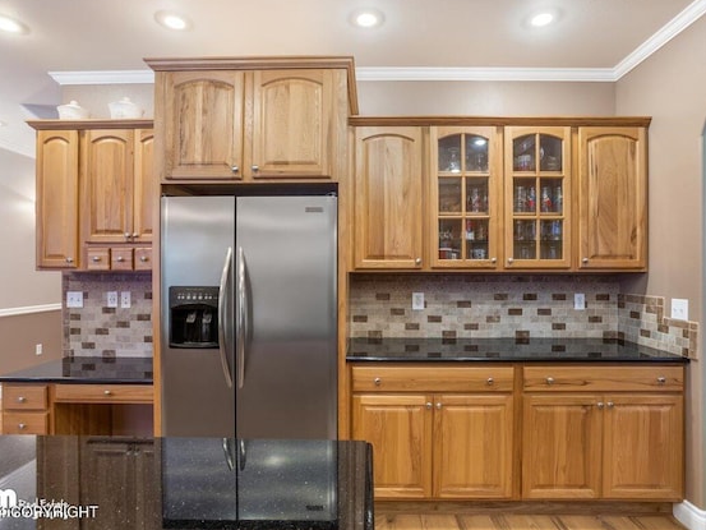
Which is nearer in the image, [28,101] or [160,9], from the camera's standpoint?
[160,9]

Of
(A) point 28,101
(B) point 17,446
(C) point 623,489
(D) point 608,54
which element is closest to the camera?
(B) point 17,446

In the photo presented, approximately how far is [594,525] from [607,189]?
193 cm

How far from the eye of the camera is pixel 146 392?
7.24ft

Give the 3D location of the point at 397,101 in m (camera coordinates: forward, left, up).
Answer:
(2.73, -0.32, 1.14)

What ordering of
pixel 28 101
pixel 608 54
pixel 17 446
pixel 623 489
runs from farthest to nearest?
pixel 28 101 > pixel 608 54 > pixel 623 489 > pixel 17 446

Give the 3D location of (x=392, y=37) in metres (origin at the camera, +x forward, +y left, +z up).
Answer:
(2.33, -0.24, 1.36)

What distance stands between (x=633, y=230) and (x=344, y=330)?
1896 millimetres

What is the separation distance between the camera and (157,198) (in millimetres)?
2190

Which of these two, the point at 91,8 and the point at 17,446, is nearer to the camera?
the point at 17,446

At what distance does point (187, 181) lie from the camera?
2.20m

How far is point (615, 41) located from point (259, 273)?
253cm

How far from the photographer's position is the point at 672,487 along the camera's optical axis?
6.79 ft

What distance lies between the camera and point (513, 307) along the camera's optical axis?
2.68 metres

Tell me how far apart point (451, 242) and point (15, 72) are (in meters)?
3.23

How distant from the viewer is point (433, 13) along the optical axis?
210 cm

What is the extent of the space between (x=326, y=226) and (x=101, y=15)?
1720 millimetres

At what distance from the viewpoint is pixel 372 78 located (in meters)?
2.72

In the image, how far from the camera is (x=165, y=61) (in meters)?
2.17

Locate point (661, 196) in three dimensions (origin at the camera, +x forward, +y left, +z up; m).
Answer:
(2.26, -1.83, 0.41)

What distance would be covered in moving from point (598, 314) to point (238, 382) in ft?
7.86

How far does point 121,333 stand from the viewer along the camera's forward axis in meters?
2.79
